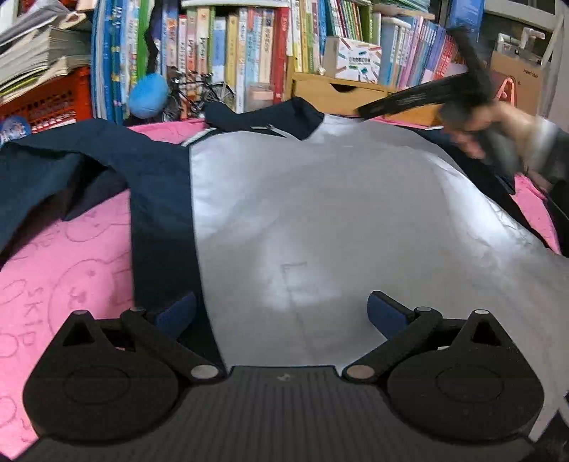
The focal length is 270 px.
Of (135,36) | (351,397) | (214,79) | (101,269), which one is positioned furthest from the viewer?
(214,79)

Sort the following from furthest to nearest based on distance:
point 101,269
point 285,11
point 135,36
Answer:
point 285,11 → point 135,36 → point 101,269

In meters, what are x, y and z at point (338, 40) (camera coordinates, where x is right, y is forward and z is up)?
(0.111, 0.433, 0.387)

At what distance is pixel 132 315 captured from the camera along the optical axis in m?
0.082

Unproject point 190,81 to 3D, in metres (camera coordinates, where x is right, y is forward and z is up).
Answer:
(-0.172, 0.417, 0.277)

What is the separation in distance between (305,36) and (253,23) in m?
0.130

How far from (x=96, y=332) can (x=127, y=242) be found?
0.454ft

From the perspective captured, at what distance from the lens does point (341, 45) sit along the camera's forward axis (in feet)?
1.442

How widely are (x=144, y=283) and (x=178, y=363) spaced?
110 millimetres

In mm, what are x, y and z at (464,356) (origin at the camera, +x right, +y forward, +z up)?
(50, 55, -35)

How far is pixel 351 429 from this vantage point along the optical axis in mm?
40

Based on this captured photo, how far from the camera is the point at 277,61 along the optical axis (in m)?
0.437

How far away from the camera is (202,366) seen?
2.44 inches

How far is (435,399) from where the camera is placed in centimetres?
4.4

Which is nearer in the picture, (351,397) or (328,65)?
(351,397)

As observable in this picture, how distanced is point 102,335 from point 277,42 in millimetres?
527

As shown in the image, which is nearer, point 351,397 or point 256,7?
point 351,397

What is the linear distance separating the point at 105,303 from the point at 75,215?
0.121 m

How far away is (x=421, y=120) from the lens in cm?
60.3

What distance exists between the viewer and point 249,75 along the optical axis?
0.459 m

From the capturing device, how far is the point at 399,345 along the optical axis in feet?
0.230

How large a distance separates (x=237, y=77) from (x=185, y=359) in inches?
20.52

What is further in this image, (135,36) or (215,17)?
(215,17)
